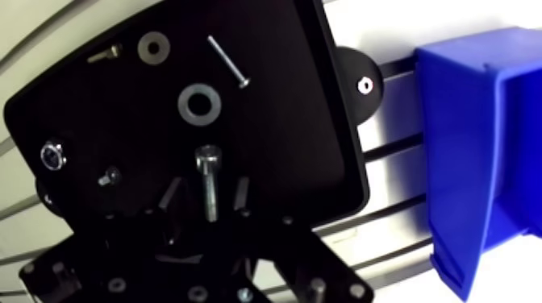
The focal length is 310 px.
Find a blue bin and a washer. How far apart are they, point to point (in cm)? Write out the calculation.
Blue bin: pixel (478, 69), depth ≈ 9.7 cm
Washer: pixel (200, 120), depth ≈ 16.4 cm
Offset across the image ≈ 12.0 cm
Depth offset = 16.4 - 9.7 = 6.7 cm
Straight-line distance = √(offset across the image² + depth offset²) = √(12.0² + 6.7²) = 13.7 cm
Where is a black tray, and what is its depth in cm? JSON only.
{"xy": [98, 105], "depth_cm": 15.8}
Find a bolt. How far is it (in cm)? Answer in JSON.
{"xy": [207, 152], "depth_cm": 16.4}
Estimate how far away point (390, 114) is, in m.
0.172
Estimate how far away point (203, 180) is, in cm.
17.2
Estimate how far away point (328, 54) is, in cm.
13.8
